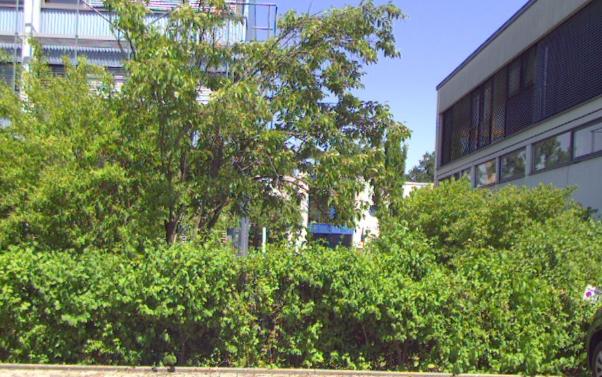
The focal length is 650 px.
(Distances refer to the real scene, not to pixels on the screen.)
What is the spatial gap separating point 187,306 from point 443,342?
3128 millimetres

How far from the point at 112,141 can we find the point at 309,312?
4022 millimetres

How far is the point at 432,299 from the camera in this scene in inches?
307

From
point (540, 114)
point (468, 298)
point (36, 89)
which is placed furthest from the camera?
point (540, 114)

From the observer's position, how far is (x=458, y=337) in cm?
808

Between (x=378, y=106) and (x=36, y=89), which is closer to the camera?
(x=36, y=89)

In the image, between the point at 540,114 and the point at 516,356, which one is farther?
the point at 540,114

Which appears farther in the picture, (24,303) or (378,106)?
(378,106)

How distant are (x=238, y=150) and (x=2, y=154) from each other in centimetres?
362

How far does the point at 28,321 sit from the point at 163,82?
10.6 feet

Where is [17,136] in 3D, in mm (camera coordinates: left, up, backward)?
(3820, 667, -8665)

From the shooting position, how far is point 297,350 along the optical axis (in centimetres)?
781

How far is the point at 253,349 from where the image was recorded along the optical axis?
7963mm

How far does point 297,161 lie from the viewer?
1116cm

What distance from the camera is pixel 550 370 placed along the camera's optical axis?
8173mm

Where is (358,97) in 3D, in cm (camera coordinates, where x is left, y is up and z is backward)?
(-99, 152, -1167)

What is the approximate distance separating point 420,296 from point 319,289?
3.98ft

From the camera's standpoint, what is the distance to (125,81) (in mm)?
8994

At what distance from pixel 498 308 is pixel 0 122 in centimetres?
761

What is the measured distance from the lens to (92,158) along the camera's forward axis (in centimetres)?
1046

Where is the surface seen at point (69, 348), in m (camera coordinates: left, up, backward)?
(2.83, -1.87, -7.72)

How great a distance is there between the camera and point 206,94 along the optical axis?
8.41 m

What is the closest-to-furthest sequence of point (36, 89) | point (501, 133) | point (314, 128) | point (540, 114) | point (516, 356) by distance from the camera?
point (516, 356) → point (36, 89) → point (314, 128) → point (540, 114) → point (501, 133)
